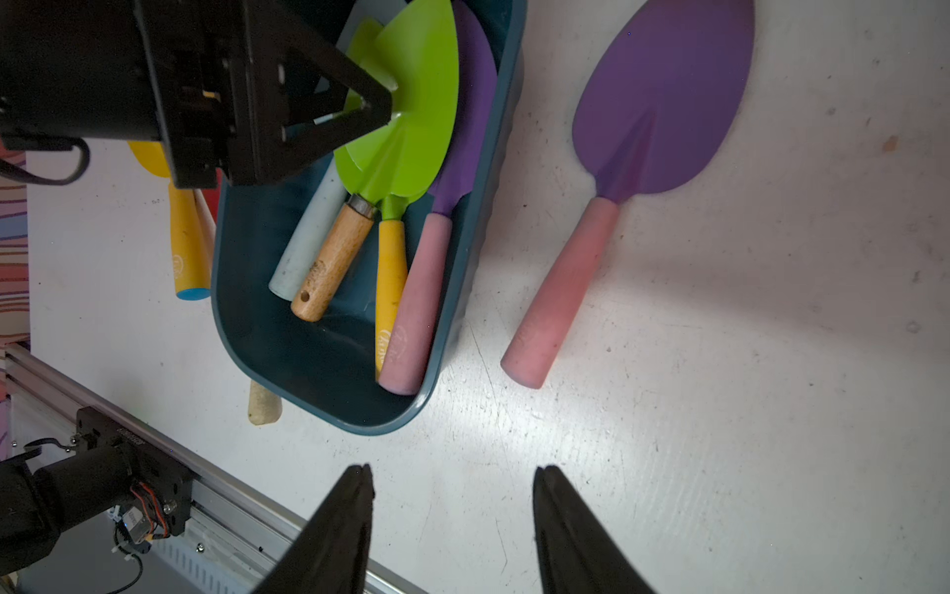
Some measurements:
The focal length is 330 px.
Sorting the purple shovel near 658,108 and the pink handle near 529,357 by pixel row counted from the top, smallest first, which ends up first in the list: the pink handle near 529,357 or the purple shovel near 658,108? The purple shovel
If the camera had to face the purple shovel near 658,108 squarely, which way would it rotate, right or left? Right
